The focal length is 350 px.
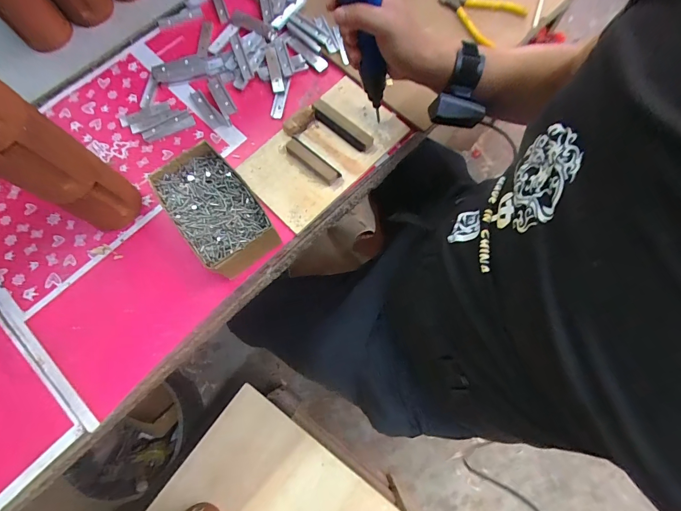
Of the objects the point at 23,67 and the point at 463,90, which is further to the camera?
the point at 23,67

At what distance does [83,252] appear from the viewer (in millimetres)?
494

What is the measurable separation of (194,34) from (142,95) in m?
0.172

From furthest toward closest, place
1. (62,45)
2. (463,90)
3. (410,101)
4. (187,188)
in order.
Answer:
(62,45) > (410,101) > (187,188) > (463,90)

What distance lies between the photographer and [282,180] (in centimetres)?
52.2

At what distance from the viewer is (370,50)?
1.373 ft

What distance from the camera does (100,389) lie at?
447mm

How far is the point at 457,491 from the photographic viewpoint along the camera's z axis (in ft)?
3.292

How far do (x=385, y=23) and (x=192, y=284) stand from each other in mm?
411

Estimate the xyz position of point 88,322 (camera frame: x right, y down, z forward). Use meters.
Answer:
(-0.334, 0.089, 0.468)

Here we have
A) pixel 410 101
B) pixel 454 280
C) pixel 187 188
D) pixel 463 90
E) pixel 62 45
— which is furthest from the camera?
pixel 62 45

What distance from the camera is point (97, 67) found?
0.566m

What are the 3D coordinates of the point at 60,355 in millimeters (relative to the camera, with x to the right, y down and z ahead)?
(-361, 129, 454)

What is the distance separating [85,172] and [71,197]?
34mm

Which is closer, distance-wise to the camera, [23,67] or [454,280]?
[454,280]

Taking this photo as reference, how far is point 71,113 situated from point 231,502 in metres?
0.711

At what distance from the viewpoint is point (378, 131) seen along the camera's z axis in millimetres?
541

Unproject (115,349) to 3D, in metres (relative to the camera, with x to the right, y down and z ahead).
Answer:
(-0.295, 0.123, 0.462)

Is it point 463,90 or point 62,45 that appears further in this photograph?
point 62,45

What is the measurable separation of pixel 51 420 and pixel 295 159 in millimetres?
459

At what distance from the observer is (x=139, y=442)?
0.891m

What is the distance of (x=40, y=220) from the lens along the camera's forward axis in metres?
0.506

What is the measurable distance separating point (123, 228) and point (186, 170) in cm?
12.1
